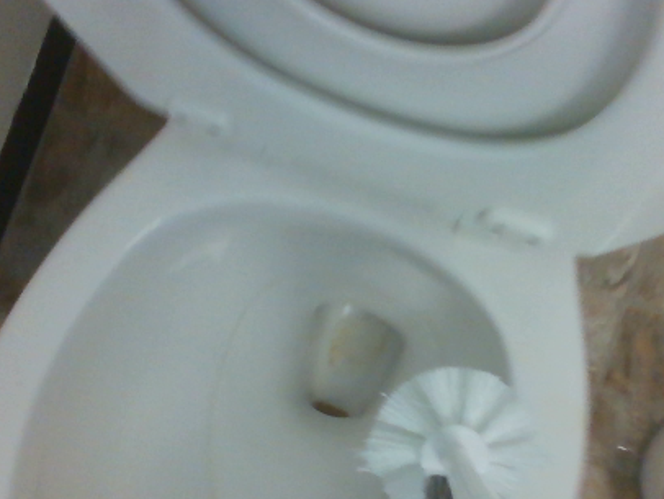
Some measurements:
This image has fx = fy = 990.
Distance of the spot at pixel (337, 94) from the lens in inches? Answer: 19.0
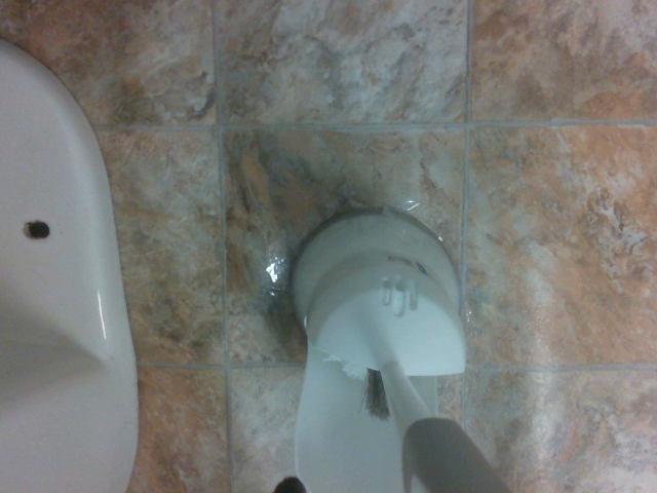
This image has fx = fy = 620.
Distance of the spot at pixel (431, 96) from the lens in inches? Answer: 19.1
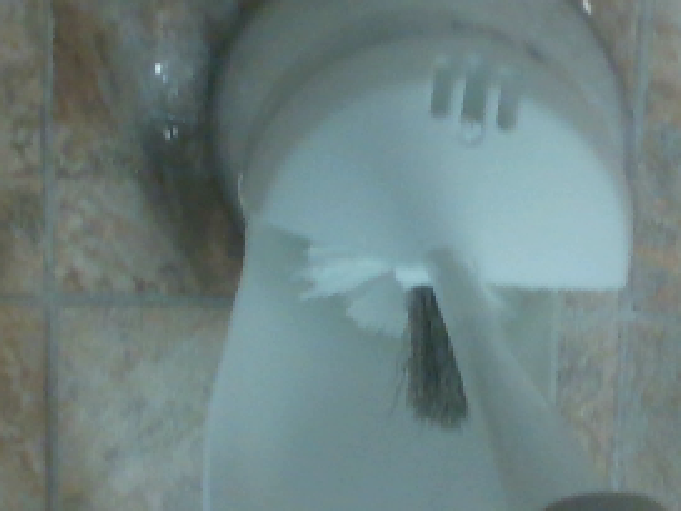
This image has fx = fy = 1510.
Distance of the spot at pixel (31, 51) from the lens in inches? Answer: 19.7
